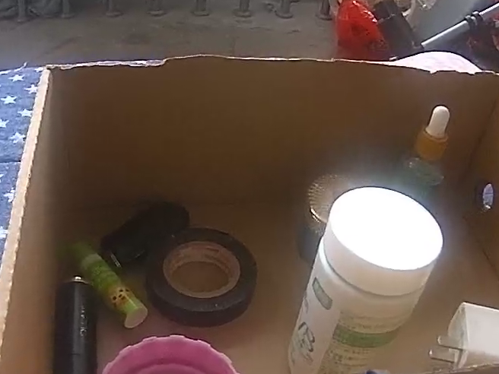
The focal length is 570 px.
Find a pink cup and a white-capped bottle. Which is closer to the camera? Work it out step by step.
Pink cup: at (170, 371), depth ≈ 27.2 cm
White-capped bottle: at (367, 287), depth ≈ 22.8 cm
Comparison: 22.8 < 27.2
Answer: white-capped bottle
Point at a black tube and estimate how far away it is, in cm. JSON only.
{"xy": [74, 333], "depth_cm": 26.3}
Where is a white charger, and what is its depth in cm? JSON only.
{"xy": [491, 337], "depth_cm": 25.7}
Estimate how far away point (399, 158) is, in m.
0.379
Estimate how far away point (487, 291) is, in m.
0.349
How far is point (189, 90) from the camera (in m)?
0.337
